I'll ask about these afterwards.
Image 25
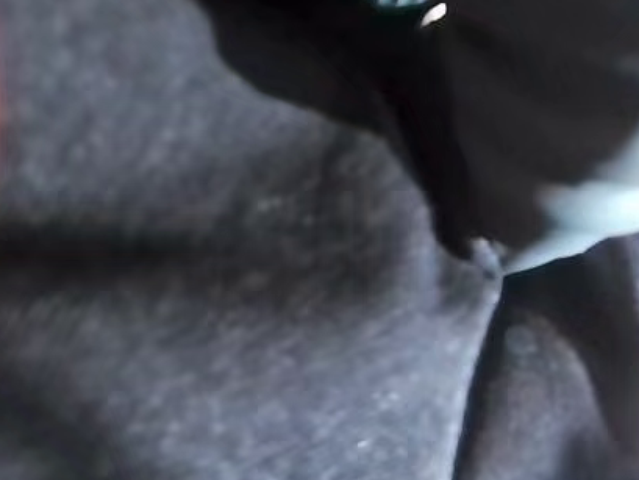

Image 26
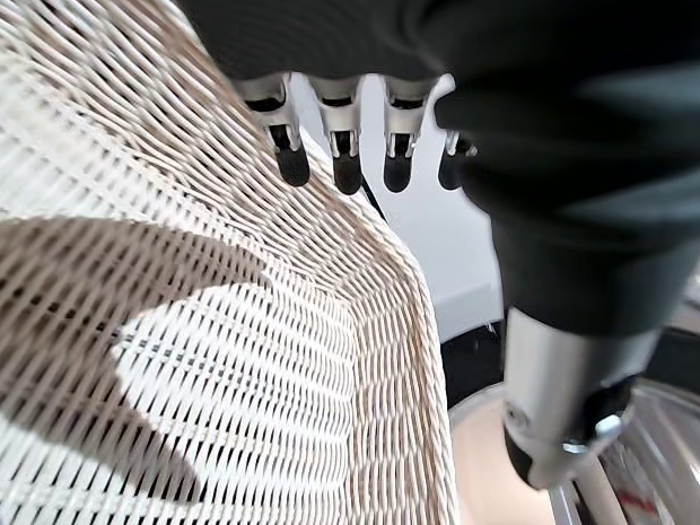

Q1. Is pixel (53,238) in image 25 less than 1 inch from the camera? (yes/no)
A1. No.

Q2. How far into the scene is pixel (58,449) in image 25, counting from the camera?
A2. Seen from the camera, pixel (58,449) in image 25 lies at a depth of 3.0 inches.

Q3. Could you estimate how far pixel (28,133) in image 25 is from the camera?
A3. Measured from the camera, pixel (28,133) in image 25 is 3.5 inches away.

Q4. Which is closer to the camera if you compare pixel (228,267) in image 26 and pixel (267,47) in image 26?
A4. Of pixel (228,267) in image 26 and pixel (267,47) in image 26, nearest the camera position is pixel (267,47) in image 26.

